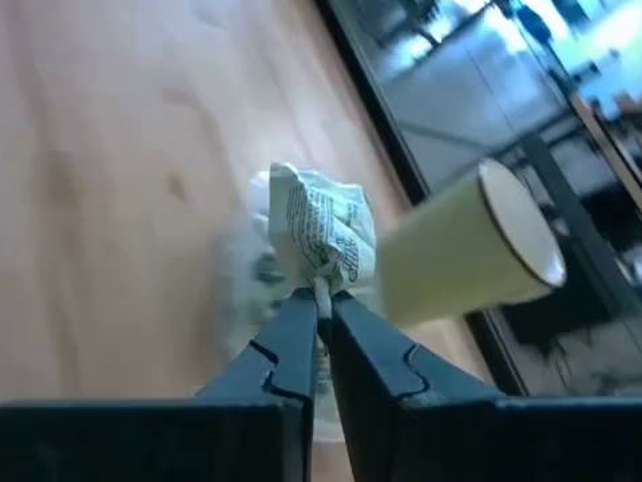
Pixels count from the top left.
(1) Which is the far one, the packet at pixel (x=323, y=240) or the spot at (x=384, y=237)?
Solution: The farther one is the spot at (x=384, y=237).
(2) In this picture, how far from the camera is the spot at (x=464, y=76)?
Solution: The camera is 12.5ft from the spot at (x=464, y=76).
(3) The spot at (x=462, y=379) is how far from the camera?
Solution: About 0.2ft.
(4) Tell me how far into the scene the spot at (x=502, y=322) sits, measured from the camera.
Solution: Its depth is about 8.4ft.
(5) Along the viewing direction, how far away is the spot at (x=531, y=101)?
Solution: 11.8ft from the camera.
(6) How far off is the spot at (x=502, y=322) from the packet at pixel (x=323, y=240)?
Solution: Approximately 8.8ft.
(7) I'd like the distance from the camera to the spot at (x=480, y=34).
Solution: It's about 12.3ft away.
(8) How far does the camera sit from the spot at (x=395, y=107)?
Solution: Estimated at 9.7ft.
